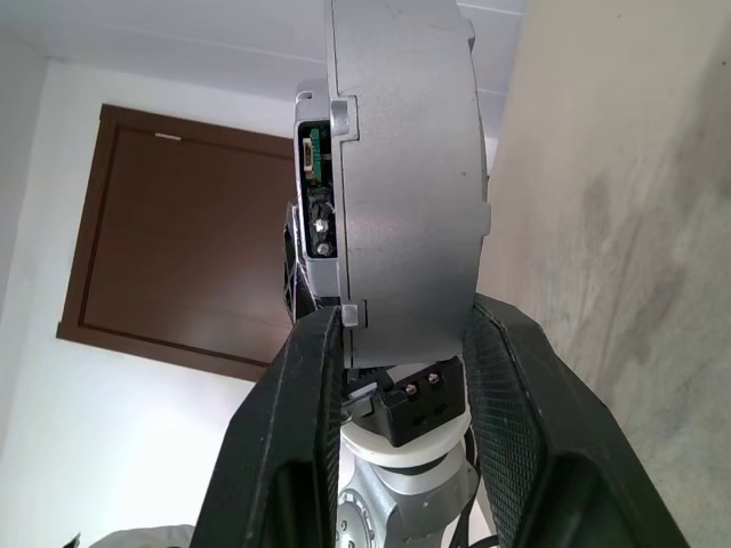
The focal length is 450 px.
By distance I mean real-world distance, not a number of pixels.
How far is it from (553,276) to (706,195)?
0.544 feet

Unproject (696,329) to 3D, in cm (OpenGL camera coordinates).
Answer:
(13.6, -2.3, -17.9)

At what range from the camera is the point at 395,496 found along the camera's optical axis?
220 millimetres

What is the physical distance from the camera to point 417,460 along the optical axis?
0.668 feet

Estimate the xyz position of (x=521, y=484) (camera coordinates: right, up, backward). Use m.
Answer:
(0.024, -0.031, -0.065)

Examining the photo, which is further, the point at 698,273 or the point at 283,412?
the point at 698,273

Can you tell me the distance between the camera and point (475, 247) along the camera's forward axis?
87 mm

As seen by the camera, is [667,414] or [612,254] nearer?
[667,414]

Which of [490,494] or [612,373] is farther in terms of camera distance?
[612,373]

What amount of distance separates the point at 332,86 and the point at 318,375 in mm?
53

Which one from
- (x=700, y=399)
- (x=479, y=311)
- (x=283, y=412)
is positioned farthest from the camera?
(x=700, y=399)

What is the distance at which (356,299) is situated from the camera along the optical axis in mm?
91

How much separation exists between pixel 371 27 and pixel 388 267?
47mm

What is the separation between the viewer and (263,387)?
0.226 feet

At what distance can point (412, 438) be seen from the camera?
19.9 cm

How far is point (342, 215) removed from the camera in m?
0.09

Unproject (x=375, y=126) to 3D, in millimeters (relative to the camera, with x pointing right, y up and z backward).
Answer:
(3, 28, -85)

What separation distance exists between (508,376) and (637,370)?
184mm

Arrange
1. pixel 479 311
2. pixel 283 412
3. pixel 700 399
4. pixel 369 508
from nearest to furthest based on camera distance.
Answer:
pixel 283 412 → pixel 479 311 → pixel 700 399 → pixel 369 508

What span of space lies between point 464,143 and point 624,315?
0.20m

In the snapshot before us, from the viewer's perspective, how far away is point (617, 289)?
0.805 ft

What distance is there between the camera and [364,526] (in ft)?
0.80
